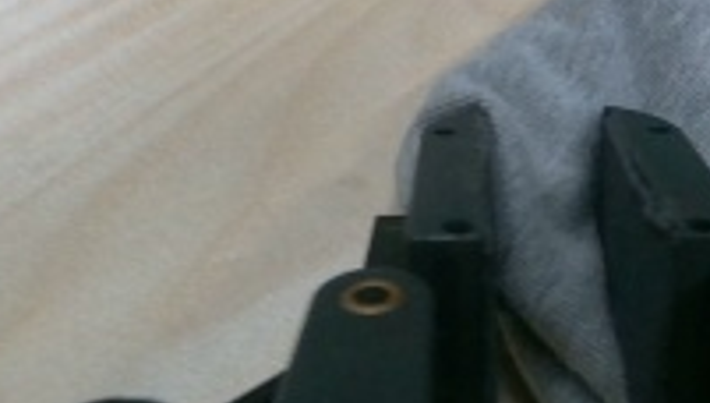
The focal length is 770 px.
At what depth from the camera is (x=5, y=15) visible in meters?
0.147

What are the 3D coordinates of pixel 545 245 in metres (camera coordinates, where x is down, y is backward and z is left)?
(0.005, -0.093, -0.024)

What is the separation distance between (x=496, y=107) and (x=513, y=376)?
36 mm

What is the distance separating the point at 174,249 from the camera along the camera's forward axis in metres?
0.124

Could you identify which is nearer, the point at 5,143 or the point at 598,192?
the point at 598,192

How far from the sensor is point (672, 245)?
0.069m

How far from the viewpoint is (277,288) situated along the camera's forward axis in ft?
0.393

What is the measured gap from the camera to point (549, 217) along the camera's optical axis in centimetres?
9.5

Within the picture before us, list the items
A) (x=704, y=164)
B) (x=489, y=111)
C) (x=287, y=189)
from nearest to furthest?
1. (x=704, y=164)
2. (x=489, y=111)
3. (x=287, y=189)

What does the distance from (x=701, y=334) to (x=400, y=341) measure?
30 millimetres

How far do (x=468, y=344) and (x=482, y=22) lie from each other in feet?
0.267

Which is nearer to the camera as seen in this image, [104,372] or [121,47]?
[104,372]

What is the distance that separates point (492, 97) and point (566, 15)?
25mm

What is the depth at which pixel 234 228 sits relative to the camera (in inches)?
4.92

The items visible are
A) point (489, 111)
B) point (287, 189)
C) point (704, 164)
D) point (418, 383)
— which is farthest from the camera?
point (287, 189)

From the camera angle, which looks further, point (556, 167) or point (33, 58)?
point (33, 58)

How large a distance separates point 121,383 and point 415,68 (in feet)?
0.223

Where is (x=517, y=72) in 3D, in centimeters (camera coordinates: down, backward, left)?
(-1.9, -11.0, -2.4)

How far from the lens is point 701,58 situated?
106 mm

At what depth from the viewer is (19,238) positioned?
0.415 feet

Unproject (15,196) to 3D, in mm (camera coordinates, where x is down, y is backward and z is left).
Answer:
(-1, -130, 52)

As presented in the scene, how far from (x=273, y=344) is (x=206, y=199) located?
26 mm

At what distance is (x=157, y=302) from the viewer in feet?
0.394
